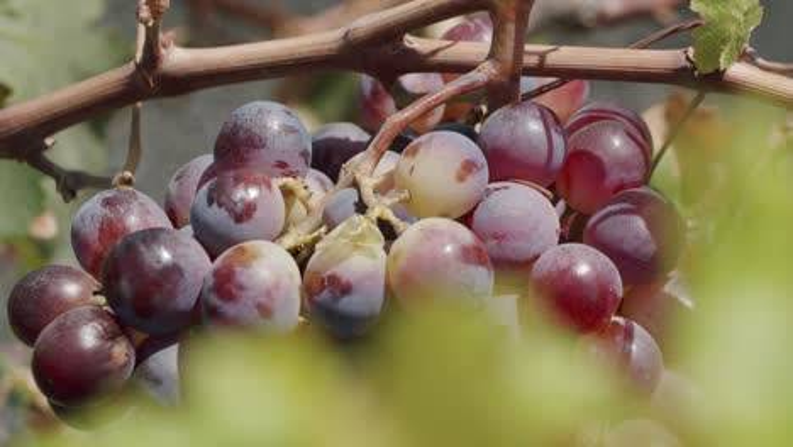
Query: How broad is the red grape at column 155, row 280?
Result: 1.9 cm
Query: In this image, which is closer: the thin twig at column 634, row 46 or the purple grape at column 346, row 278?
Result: The purple grape
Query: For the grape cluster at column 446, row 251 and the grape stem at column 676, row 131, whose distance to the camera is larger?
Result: The grape stem
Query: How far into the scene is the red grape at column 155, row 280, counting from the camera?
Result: 30.8 cm
